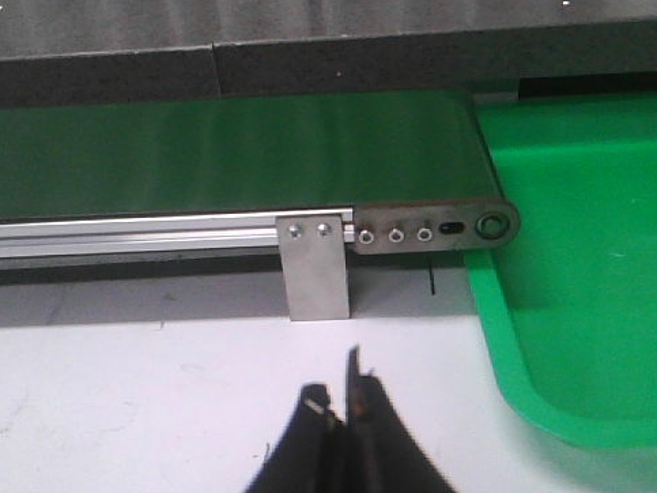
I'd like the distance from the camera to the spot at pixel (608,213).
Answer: It's roughly 43.6 cm from the lens.
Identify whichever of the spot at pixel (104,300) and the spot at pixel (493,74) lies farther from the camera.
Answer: The spot at pixel (493,74) is deeper.
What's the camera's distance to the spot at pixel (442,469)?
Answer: Roughly 28.5 cm from the viewpoint.
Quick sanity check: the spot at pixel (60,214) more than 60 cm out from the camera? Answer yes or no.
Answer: No.
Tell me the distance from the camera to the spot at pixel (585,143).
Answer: Depth: 50.9 cm.
